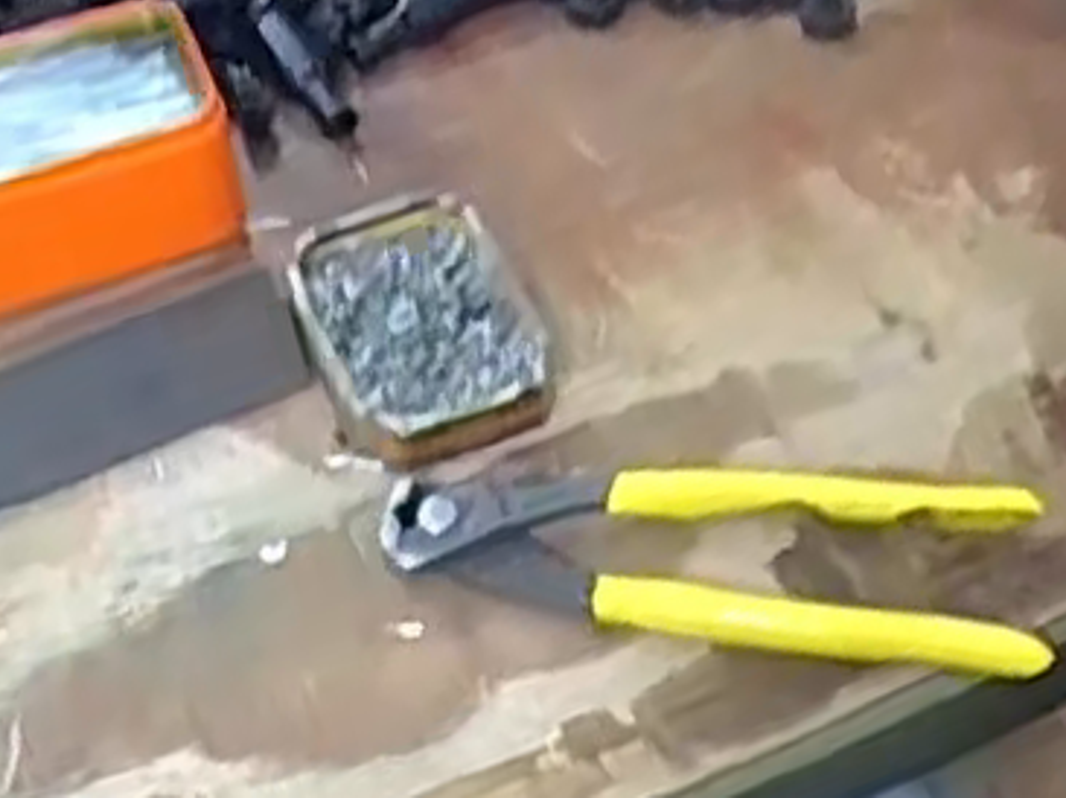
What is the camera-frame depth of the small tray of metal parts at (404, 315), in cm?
51.7
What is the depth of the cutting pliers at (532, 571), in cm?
46.2
